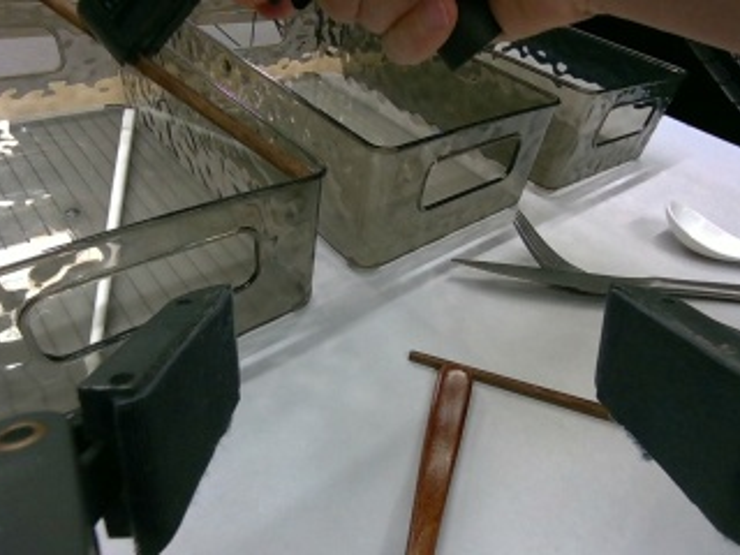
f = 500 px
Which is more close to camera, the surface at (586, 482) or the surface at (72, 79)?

the surface at (586, 482)

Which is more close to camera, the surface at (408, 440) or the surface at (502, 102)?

the surface at (408, 440)

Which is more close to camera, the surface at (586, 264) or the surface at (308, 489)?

the surface at (308, 489)

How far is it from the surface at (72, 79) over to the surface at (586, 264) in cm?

That's roughly 37.5 cm.

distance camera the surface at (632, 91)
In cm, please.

That's 35.0 cm.

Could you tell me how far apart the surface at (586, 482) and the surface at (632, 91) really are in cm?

Looks like 28.0 cm.

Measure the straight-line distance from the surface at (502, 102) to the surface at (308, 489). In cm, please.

Just about 27.6 cm.

